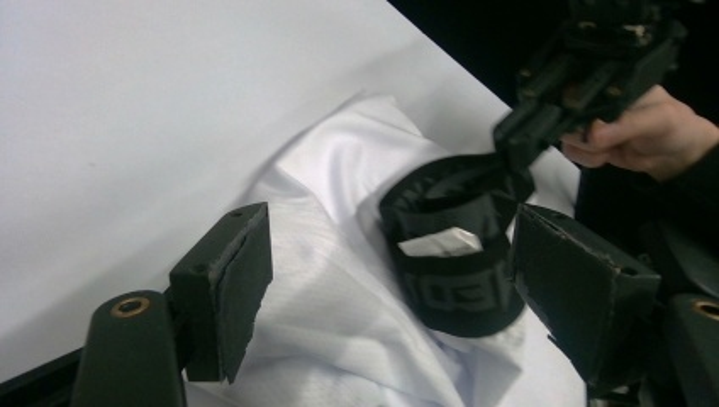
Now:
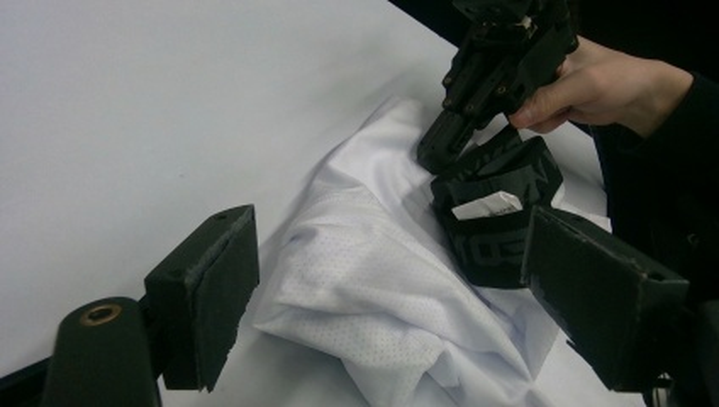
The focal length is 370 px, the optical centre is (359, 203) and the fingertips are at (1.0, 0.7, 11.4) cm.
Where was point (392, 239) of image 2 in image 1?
[335, 267]
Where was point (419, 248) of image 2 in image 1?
[367, 278]
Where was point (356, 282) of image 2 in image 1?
[283, 320]
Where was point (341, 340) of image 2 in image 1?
[258, 389]
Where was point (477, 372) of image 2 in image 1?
out of view
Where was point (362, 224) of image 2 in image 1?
[300, 247]
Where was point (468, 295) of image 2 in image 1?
[416, 339]
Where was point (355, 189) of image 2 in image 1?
[301, 199]
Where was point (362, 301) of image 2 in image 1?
[287, 343]
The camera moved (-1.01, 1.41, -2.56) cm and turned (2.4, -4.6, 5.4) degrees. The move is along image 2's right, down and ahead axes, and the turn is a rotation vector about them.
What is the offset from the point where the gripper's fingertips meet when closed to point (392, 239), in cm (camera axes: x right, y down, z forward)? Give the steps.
Match in image 1: (335, 267)
Lens distortion: small
With the camera's turn undone = (335, 267) rotated by (-2.4, 4.6, -5.4) degrees = (372, 284)
Parallax in y = 284 - 239 = 45 px
Pixels from centre = 284 - 203 = 81 px
Depth = (focal length * move down - pixels from centre * move ahead) / parallax = (370 * 1.41 - 81 * (-2.56)) / 45 = (521.7 - (-207.36)) / 45 = 729.06 / 45 = 16.2 cm
Right of the camera = (x - centre x) * depth / focal length = (392 - 359) * 16.2 / 370 = 1.4 cm
Down from the camera = (y - centre y) * depth / focal length = (239 - 203) * 16.2 / 370 = 1.6 cm
Offset = (right, down, depth) - fingertips = (1.4, 1.6, 16.2) - (1.0, 0.7, 11.4) = (0.4, 0.9, 4.8) cm
Would closing now pinch that exact spot? no
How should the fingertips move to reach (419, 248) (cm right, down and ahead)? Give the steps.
Match in image 1: (367, 278)
Lens distortion: small
With the camera's turn undone = (367, 278) rotated by (-2.4, 4.6, -5.4) degrees = (405, 292)
Parallax in y = 292 - 248 = 44 px
Pixels from centre = 292 - 203 = 89 px
Depth = (focal length * move down - pixels from centre * move ahead) / parallax = (370 * 1.41 - 89 * (-2.56)) / 44 = (521.7 - (-227.84)) / 44 = 749.54 / 44 = 17.0 cm
Right of the camera = (x - centre x) * depth / focal length = (419 - 359) * 17.0 / 370 = 2.8 cm
Down from the camera = (y - centre y) * depth / focal length = (248 - 203) * 17.0 / 370 = 2.1 cm
Offset = (right, down, depth) - fingertips = (2.8, 2.1, 17.0) - (1.0, 0.7, 11.4) = (1.8, 1.4, 5.6) cm
Would closing now pinch that exact spot? no
